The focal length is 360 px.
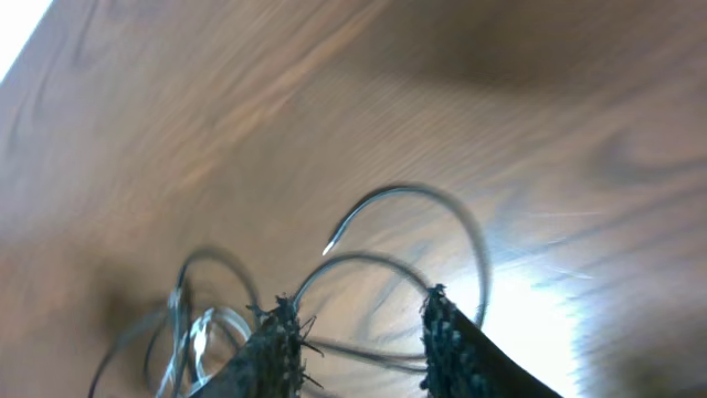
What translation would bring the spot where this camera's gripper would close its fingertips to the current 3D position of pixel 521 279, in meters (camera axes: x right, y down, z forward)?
(0.129, 0.027, 0.173)

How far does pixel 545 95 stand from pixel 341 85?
162mm

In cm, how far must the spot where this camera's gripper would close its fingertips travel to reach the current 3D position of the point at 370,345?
24.5

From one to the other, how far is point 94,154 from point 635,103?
1.858 feet

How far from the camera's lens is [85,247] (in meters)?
0.474

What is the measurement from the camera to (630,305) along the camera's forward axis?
24.2 centimetres

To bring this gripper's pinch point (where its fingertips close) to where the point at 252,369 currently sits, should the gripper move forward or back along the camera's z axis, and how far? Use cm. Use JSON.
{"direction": "back", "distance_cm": 3.4}

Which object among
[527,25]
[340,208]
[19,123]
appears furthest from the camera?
[19,123]

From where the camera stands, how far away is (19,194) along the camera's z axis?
1.737ft

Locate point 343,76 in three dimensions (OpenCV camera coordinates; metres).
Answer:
(-0.006, -0.107, 0.318)

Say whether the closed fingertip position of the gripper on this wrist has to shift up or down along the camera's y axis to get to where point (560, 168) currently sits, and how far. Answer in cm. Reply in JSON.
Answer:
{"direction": "up", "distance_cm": 5.5}

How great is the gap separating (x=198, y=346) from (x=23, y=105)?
44.3 centimetres

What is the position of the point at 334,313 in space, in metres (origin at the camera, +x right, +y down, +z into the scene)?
(-0.015, 0.107, 0.331)

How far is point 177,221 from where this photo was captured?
1.331ft

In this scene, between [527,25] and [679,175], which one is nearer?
[679,175]

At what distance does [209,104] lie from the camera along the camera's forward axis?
38.0 centimetres

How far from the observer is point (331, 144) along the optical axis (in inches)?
12.79

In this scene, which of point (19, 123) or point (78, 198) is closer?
point (78, 198)

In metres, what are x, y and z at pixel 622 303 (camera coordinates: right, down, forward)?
(0.187, 0.073, 0.243)

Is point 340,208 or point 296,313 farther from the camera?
point 296,313

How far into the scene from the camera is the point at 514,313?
0.271 metres

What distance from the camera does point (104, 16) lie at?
0.440m

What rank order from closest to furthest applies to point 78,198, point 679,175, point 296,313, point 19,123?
1. point 679,175
2. point 296,313
3. point 78,198
4. point 19,123

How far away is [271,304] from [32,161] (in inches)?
17.34

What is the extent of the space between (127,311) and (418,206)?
39.2 centimetres

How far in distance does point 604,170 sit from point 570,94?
0.190 feet

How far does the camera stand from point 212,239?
386mm
